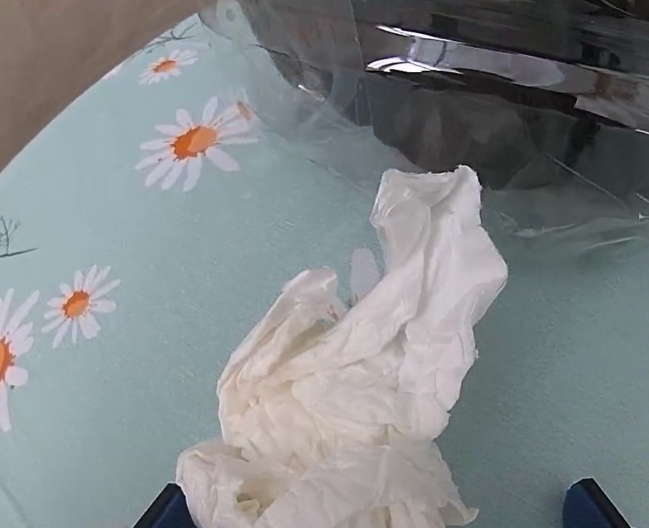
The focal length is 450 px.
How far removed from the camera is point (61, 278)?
171 millimetres

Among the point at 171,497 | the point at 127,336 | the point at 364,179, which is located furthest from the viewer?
the point at 364,179

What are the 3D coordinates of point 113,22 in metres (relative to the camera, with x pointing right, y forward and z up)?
(-0.253, 0.445, 0.300)

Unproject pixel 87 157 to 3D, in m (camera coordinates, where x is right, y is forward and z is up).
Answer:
(-0.128, 0.219, 0.063)

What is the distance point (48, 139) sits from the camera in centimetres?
24.7

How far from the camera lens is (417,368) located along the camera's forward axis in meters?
0.083

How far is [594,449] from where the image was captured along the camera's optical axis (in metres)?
0.101

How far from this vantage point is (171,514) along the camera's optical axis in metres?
0.089

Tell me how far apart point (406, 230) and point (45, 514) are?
0.143 metres

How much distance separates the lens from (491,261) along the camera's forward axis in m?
0.078

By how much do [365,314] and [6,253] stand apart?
0.202 meters

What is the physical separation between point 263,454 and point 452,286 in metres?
0.053

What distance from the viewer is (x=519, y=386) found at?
116mm

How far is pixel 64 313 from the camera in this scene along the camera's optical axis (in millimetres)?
160

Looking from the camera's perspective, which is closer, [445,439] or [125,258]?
[445,439]

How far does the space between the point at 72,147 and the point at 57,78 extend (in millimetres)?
291

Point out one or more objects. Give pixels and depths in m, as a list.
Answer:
- black bag [521, 55]: 0.072 m
